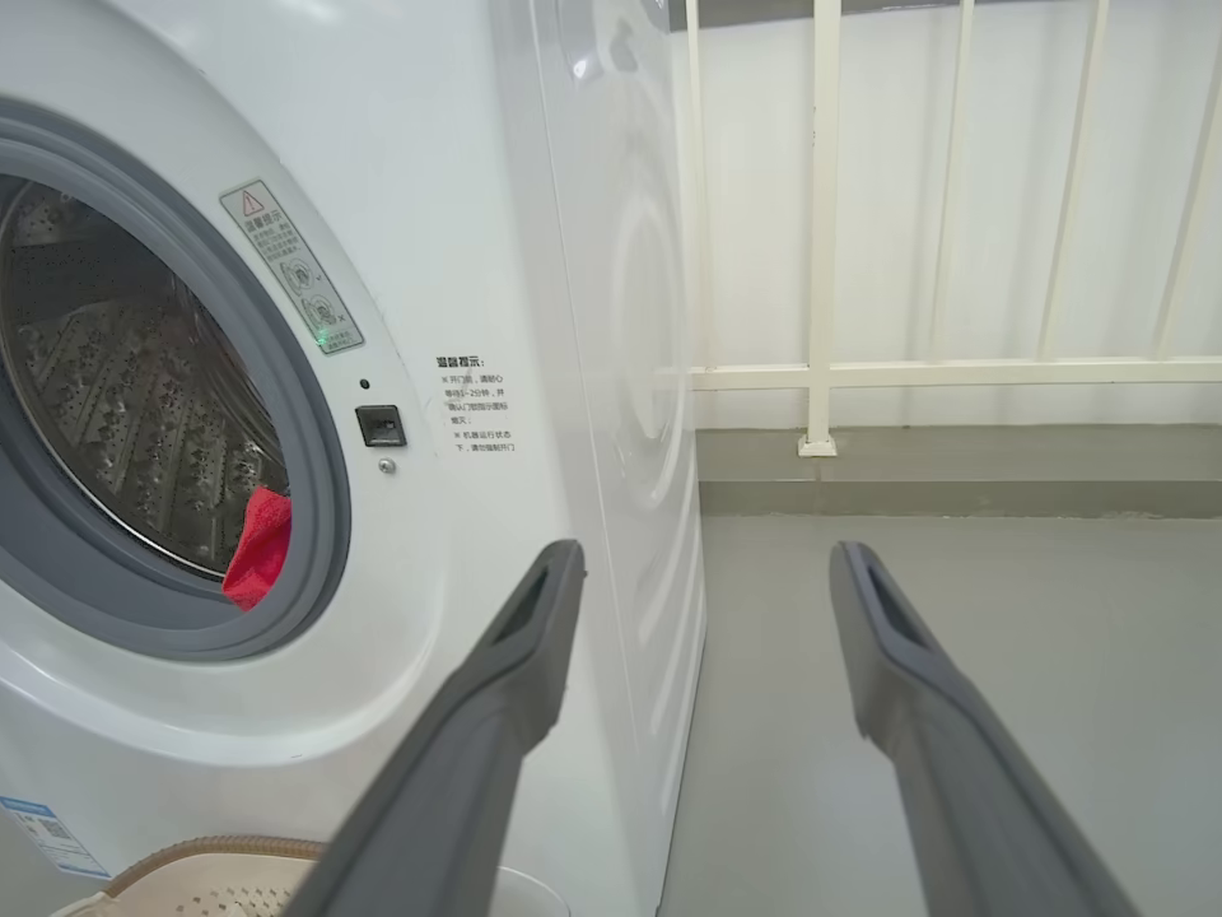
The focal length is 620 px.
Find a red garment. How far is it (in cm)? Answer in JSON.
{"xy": [265, 536], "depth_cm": 39.1}
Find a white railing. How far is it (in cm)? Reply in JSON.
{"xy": [1160, 367], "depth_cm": 100.2}
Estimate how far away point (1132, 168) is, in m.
0.934
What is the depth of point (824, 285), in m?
0.997
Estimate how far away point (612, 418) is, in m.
0.364
